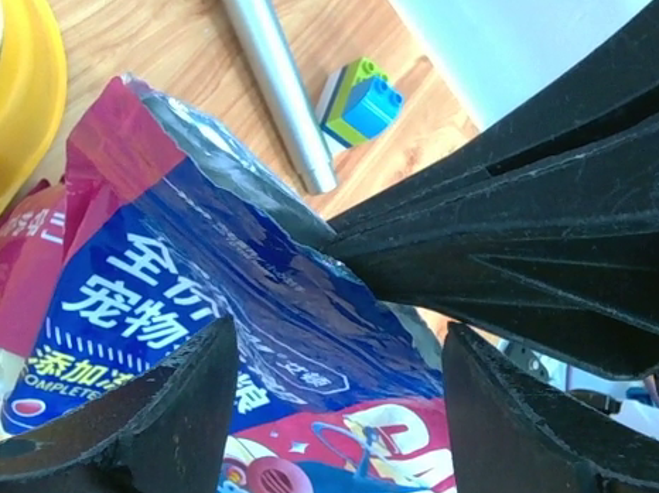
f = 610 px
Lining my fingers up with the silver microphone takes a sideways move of sixty-five millimetres left.
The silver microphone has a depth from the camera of four hundred fifty-five millimetres.
